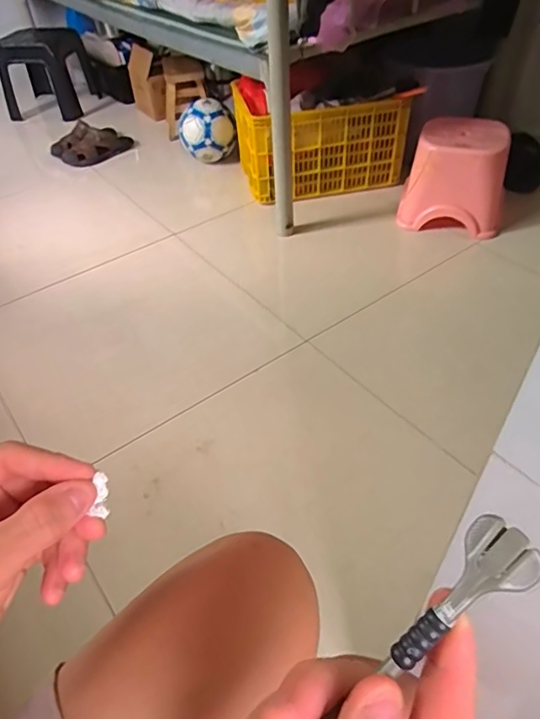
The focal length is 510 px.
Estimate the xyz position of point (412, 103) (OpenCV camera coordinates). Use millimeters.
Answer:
(408, -733, 1466)

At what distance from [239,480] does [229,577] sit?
59.7 cm

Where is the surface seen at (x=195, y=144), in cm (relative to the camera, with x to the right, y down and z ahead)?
(-24.9, -71.9, 171.4)

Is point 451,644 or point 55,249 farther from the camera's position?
point 55,249

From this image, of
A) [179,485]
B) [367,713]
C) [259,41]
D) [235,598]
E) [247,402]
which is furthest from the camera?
[259,41]

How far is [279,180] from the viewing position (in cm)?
138.1

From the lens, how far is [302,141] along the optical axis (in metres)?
1.464

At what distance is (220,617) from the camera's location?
295 millimetres

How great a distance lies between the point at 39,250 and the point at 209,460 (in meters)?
1.307

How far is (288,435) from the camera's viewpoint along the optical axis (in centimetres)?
96.2

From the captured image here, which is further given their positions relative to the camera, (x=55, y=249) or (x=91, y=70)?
(x=91, y=70)

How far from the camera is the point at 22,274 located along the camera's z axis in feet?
6.151

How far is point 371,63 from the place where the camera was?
1462 millimetres

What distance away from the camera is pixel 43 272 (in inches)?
74.35

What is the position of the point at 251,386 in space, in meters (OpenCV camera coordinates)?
(-0.038, 0.055, 1.028)

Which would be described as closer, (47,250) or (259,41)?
(259,41)

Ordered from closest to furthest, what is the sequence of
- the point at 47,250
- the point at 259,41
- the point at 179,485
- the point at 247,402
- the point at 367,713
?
the point at 367,713, the point at 179,485, the point at 247,402, the point at 259,41, the point at 47,250

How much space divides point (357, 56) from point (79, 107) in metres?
1.495

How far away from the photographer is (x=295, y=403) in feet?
3.297

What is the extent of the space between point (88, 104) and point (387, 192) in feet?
5.130

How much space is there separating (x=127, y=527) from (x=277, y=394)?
0.370 meters

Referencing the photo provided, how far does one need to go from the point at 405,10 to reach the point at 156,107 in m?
1.119

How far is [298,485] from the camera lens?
0.893m
